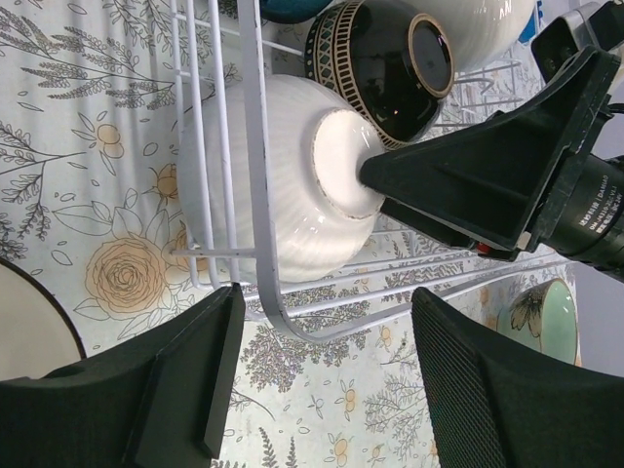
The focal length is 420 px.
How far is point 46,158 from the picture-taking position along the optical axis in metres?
0.197

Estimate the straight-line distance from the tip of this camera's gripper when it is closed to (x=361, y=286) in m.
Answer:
0.188

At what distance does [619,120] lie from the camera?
697 mm

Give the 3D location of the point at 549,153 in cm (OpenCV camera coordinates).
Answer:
(10.6, -3.6, 18.1)

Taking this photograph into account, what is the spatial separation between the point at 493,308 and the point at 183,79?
0.416 metres

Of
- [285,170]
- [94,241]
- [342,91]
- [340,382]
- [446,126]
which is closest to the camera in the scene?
[285,170]

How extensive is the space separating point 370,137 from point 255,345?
145mm

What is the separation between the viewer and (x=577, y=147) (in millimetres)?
177

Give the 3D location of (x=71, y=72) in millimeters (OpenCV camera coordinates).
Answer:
(-115, -78, 206)

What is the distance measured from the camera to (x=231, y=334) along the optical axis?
5.17 inches

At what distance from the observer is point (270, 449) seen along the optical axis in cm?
26.5

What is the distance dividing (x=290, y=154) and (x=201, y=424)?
0.114 m

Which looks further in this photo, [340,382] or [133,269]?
[340,382]

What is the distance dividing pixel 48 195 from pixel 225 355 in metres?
0.130

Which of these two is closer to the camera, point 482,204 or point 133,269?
point 482,204

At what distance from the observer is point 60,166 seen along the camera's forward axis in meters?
0.200

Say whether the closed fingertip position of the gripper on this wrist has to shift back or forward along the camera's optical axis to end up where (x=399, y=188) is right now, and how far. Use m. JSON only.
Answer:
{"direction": "forward", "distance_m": 0.046}

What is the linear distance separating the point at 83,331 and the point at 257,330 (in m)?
0.099

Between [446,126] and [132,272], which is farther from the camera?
[446,126]

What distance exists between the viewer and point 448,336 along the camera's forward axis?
10.0 centimetres

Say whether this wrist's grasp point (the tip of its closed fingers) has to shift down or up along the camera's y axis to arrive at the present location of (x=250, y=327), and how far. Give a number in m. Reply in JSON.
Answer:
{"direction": "down", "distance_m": 0.038}

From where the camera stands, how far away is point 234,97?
187 mm

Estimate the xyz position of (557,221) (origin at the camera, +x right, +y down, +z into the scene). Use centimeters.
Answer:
(11.1, -0.5, 18.3)

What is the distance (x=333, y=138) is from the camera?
0.625ft

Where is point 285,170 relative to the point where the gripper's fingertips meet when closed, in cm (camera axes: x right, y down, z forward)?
(-1.6, -4.7, 3.1)

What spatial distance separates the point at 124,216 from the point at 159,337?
14.0 cm

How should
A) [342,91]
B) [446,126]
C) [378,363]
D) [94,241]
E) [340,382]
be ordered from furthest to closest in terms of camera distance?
[446,126] > [378,363] > [340,382] > [342,91] > [94,241]
